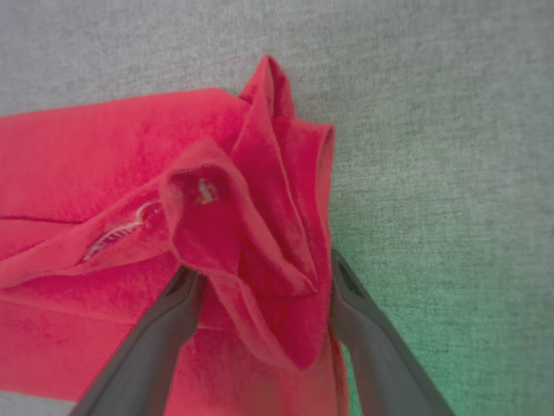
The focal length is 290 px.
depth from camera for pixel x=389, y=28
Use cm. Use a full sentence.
The depth of pixel x=389, y=28 is 9.4cm.

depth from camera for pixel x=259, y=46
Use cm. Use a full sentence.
Pixel x=259, y=46 has a depth from the camera of 10.1cm.

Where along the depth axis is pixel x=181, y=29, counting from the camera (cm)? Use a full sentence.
Measured from the camera, pixel x=181, y=29 is 10.7cm away.

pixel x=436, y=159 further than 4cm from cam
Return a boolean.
true

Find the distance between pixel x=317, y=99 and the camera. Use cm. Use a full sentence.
Pixel x=317, y=99 is at a depth of 9.7cm.

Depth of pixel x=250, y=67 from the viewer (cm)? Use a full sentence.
Pixel x=250, y=67 is at a depth of 10.2cm.

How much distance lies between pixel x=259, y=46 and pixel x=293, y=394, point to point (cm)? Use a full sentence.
The actual distance between pixel x=259, y=46 and pixel x=293, y=394 is close to 12.1cm.

